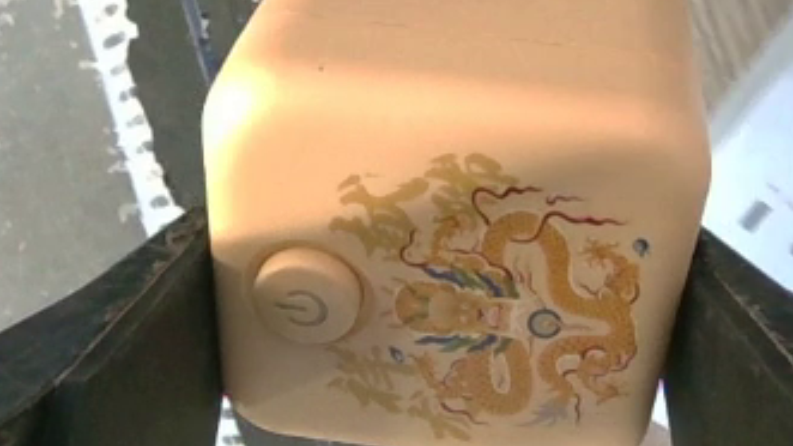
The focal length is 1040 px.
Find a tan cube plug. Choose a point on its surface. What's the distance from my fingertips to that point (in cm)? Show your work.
Where the fingertips would meet: pixel (447, 244), depth ≈ 14.9 cm
Tan cube plug: pixel (456, 128), depth ≈ 10.8 cm
Ahead = object depth - fingertip depth = 10.8 - 14.9 = -4.1 cm
Right of the fingertips ≈ 0.2 cm
Down from the fingertips ≈ -1.7 cm
Straight-line distance = sqrt(ahead^2 + right^2 + down^2) = sqrt((-4.1)^2 + 0.2^2 + (-1.7)^2) = 4.4 cm
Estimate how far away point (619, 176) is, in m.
0.109
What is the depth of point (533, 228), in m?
0.112
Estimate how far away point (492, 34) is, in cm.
11.9
